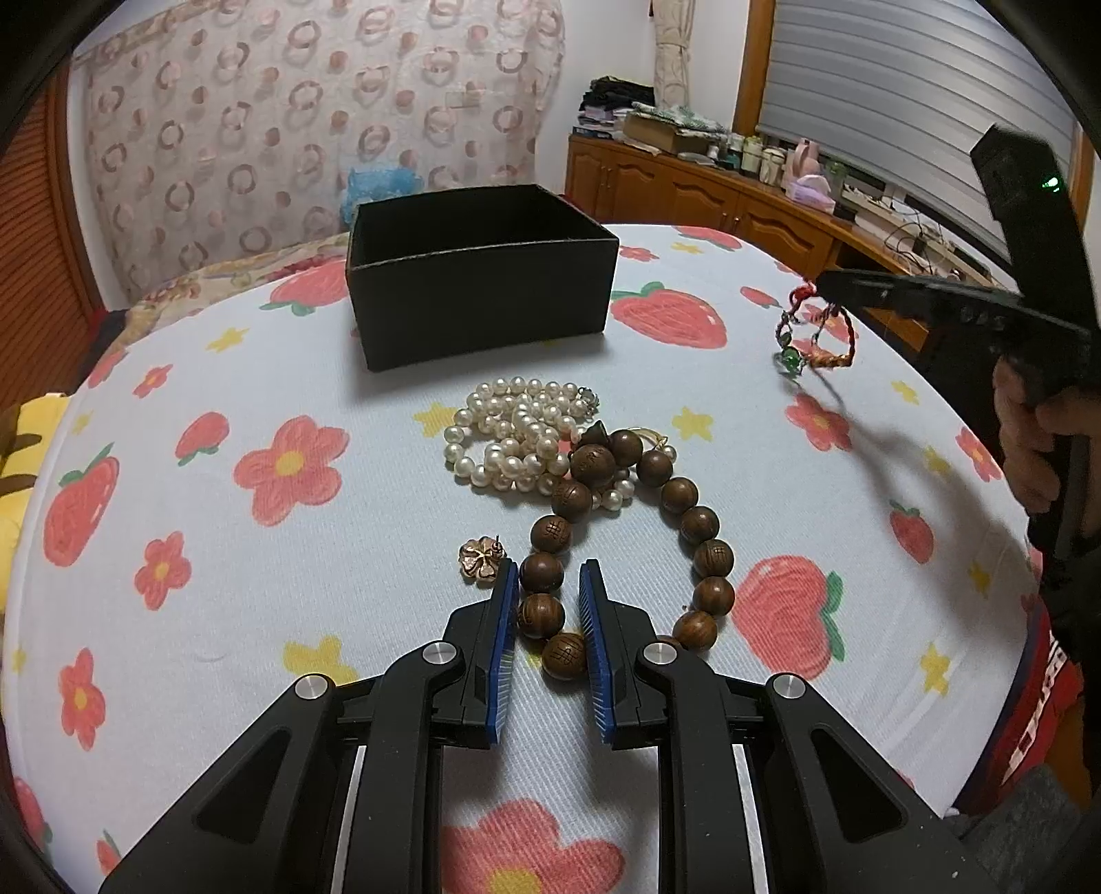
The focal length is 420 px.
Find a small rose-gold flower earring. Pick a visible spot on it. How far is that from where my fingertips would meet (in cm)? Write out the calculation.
Where the fingertips would meet: at (549, 578), depth ~ 13.1 cm
Small rose-gold flower earring: at (482, 559), depth ~ 13.1 cm
Ahead = object depth - fingertip depth = 13.1 - 13.1 = 0.0 cm
Right of the fingertips ~ -2.1 cm
Down from the fingertips ~ -0.6 cm
Straight-line distance = sqrt(ahead**2 + right**2 + down**2) = sqrt(0.0**2 + (-2.1)**2 + (-0.6)**2) = 2.2 cm
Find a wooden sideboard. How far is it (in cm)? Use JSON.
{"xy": [723, 200], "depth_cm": 118.5}
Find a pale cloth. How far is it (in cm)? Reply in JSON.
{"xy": [241, 606], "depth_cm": 11.2}
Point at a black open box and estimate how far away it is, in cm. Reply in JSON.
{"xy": [482, 276], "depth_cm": 17.4}
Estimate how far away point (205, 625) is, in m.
0.104
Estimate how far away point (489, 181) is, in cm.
174.0
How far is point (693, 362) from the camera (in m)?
0.217
